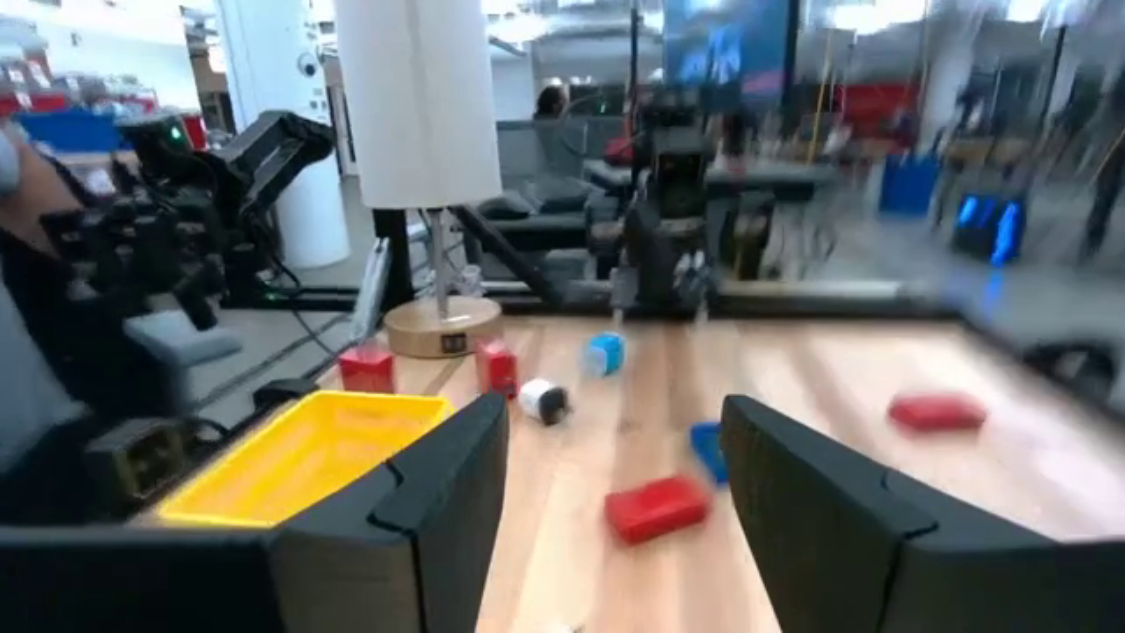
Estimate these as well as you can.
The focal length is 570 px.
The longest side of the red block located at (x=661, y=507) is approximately 2.6 inches.
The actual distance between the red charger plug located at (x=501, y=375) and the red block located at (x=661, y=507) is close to 8.7 inches.
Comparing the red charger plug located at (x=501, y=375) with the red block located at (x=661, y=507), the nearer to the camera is the red block.
